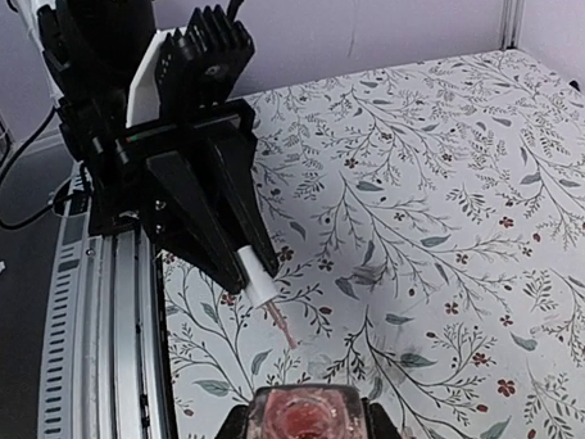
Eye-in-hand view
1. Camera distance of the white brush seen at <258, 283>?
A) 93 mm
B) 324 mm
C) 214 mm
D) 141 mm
C
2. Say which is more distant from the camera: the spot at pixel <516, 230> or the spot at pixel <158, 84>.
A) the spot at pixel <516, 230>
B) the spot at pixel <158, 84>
A
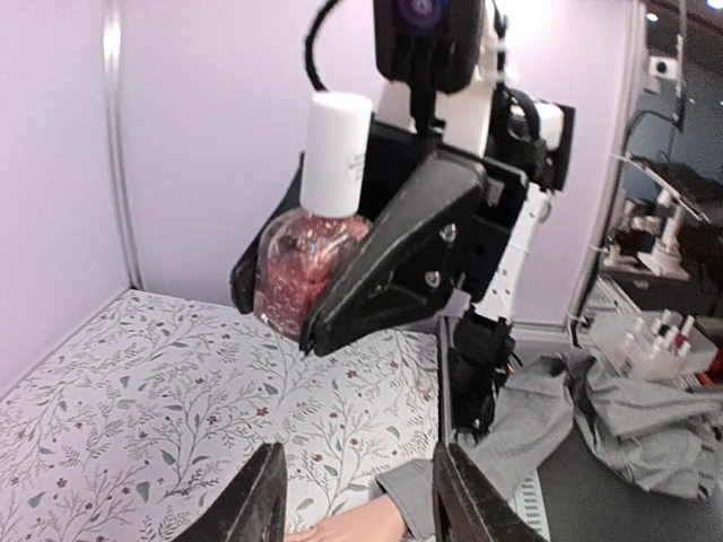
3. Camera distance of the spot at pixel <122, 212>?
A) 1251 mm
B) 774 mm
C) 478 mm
B
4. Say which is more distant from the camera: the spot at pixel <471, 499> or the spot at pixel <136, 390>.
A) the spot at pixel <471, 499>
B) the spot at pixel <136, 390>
B
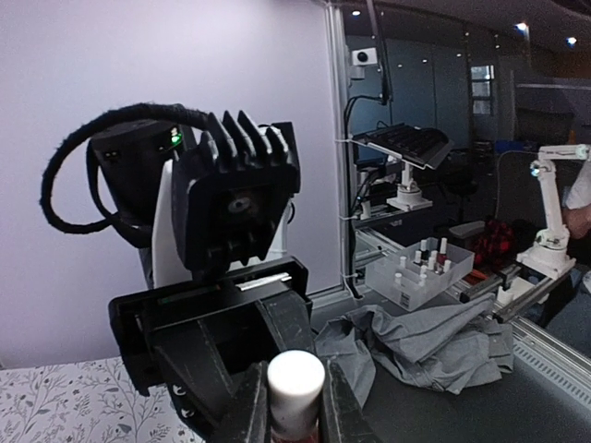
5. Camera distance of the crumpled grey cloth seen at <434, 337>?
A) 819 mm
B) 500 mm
B
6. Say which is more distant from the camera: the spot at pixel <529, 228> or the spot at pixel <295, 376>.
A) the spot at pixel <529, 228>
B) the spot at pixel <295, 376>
A
